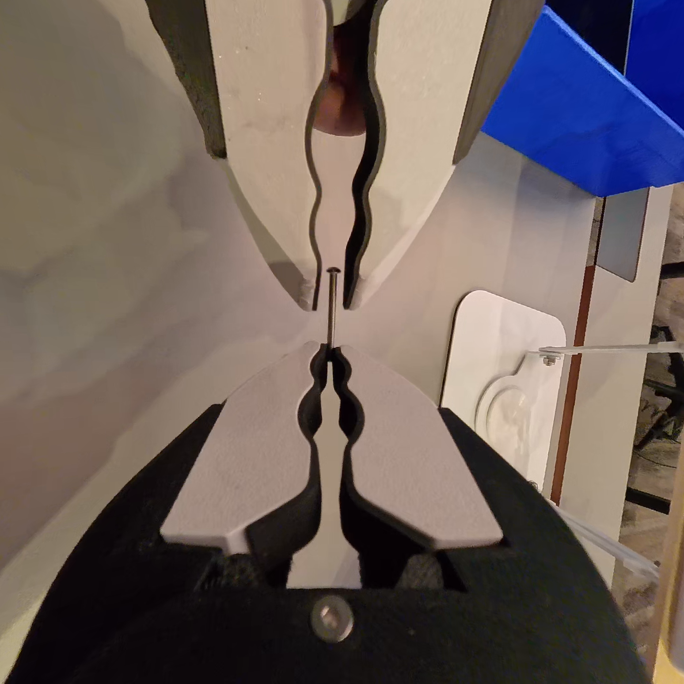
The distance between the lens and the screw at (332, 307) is 13.8 cm.
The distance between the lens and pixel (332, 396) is 26.3 cm.
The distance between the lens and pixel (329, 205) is 26.1 cm.
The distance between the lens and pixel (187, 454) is 7.8 cm.
